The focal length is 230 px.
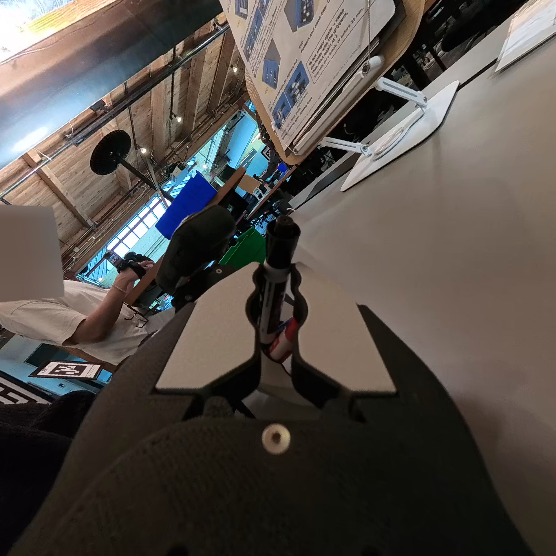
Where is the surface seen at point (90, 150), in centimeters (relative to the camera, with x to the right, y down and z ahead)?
(-315.4, -214.1, 392.4)

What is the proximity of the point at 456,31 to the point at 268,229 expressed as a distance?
224.9 centimetres

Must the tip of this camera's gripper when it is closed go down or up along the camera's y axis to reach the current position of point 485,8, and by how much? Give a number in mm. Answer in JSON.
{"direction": "up", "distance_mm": 1473}

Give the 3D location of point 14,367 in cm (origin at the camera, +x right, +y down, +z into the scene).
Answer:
(-490.6, 167.5, 434.5)

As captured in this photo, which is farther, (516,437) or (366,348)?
(516,437)

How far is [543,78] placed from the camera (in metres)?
0.243

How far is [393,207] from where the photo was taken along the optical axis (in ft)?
1.063

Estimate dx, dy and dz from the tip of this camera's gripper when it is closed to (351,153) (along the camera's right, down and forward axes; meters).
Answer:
(0.228, -0.377, 0.572)

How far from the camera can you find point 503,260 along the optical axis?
161mm

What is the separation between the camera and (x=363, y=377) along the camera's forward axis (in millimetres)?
68

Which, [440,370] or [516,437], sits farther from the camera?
[440,370]

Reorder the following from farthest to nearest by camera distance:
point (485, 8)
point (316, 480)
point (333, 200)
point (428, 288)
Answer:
point (485, 8), point (333, 200), point (428, 288), point (316, 480)

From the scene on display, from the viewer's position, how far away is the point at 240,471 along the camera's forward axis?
1.80 inches

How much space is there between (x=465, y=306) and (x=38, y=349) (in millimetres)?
7166

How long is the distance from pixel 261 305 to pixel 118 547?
126mm

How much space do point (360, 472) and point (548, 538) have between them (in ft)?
0.358

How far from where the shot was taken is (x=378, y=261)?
0.272 m

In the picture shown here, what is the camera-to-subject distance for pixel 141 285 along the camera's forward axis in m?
0.818

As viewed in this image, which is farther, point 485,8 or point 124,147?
point 124,147

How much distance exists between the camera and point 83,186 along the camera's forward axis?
4.427 meters

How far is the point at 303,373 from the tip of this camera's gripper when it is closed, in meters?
0.083

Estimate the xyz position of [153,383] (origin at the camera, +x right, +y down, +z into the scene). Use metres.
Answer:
(-0.035, 0.029, 0.065)

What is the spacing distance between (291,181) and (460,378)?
2.826 meters

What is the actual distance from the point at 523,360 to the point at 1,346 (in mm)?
7069

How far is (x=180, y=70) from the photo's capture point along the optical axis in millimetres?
4540

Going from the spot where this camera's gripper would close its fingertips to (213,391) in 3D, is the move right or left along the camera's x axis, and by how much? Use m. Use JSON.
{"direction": "left", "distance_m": 0.018}

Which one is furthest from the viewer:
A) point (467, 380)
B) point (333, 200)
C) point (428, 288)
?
point (333, 200)
